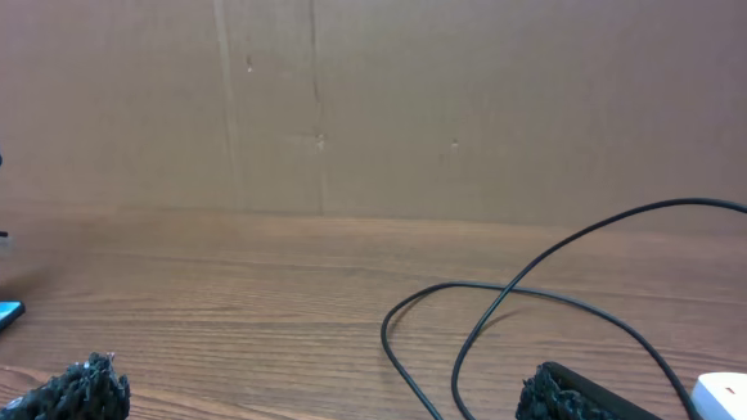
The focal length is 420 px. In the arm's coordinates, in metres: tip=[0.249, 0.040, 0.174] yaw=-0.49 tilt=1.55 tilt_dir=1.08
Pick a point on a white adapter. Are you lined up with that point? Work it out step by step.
White adapter: at (719, 391)
Going straight down, the gripper lands: below the image
Offset right in the image ≈ 0.255 m
Offset up in the image ≈ 0.137 m
Image right, in the arm's axes = (cos(yaw), sin(yaw)) = (cos(-0.49), sin(-0.49)) = (0.882, -0.471)
Image up, in the arm's axes = (-sin(yaw), cos(yaw)) = (0.471, 0.882)
Move = offset right * image right + offset up * image up = 0.255 * (0.882, -0.471) + 0.137 * (0.471, 0.882) = (0.289, 0.001) m
New position = tip + move = (0.249, 0.040) + (0.289, 0.001) = (0.538, 0.041) m
Length of the move = sqrt(0.289^2 + 0.001^2) = 0.289 m
Lined up (within 0.02 m)? 0.289 >= 0.02, so no
